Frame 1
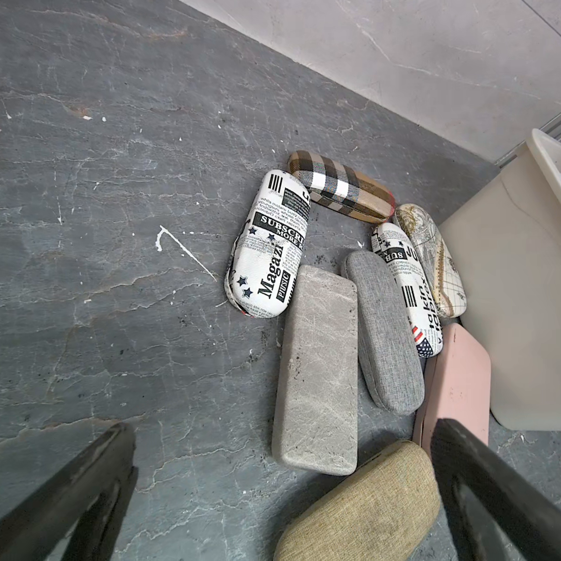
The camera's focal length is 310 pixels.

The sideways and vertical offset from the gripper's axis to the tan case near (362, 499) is 6 centimetres right and 16 centimetres down.
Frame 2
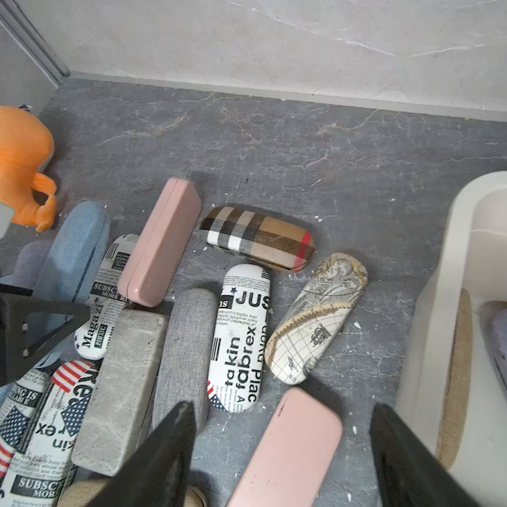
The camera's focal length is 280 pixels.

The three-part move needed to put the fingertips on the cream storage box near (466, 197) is 13 centimetres right, 3 centimetres up and 13 centimetres forward.
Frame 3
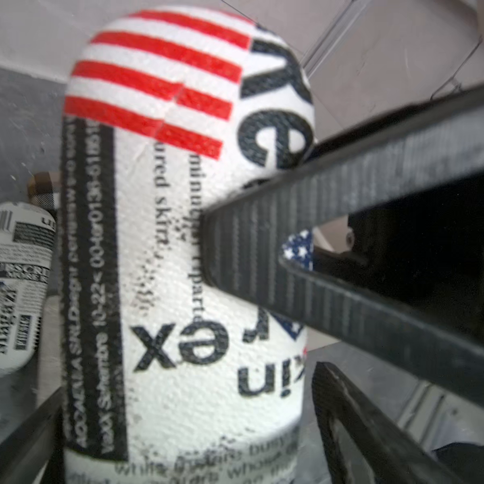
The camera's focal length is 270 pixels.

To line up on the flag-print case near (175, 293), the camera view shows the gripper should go up.
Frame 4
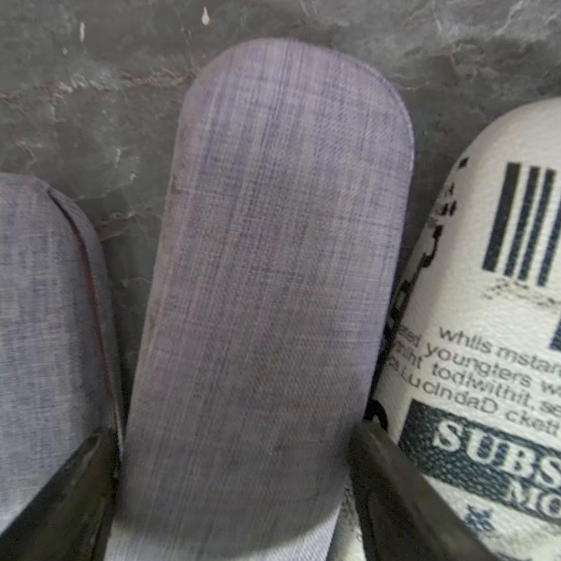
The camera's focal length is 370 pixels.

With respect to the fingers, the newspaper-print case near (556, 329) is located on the right.
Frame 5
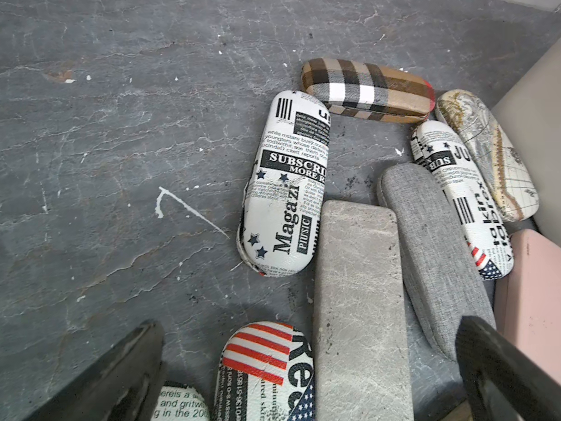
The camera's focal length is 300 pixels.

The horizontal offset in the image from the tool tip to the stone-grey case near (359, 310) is 3 centimetres right.
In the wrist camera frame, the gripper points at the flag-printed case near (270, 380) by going down.
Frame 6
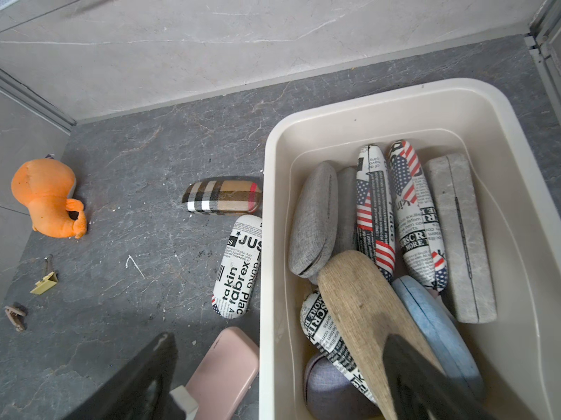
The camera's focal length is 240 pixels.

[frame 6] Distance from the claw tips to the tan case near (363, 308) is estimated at 13 centimetres.
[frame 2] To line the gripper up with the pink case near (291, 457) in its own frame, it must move 20 centimetres down.
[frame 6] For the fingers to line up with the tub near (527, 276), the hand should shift 20 centimetres right.
